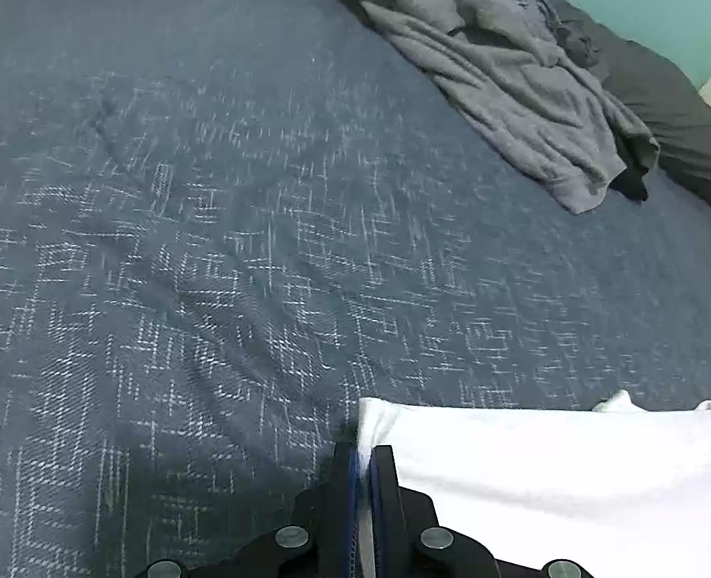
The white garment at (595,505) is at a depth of 14.8 centimetres.
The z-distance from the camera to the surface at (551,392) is 19.6 centimetres.
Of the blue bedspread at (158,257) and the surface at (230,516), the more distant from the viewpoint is the blue bedspread at (158,257).
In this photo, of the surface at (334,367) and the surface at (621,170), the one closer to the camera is the surface at (334,367).
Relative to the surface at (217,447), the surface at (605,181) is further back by 26.9 centimetres.
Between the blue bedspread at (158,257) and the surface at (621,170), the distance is 56.0 centimetres.
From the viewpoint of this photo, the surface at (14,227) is 13.3 centimetres away.
